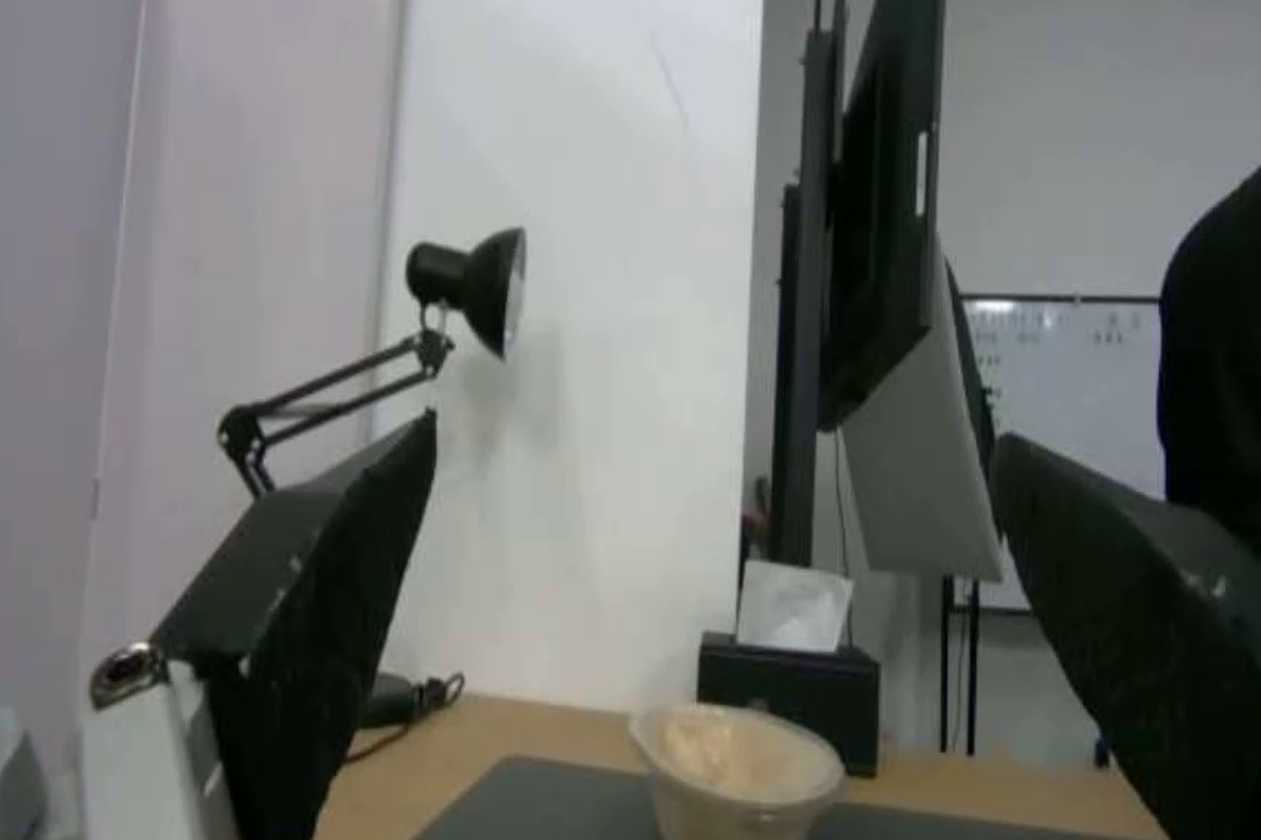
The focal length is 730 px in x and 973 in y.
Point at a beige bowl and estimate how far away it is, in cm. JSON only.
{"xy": [738, 802], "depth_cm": 46.0}
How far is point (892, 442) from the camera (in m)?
2.023
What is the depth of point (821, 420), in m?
1.383
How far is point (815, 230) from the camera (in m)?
1.097
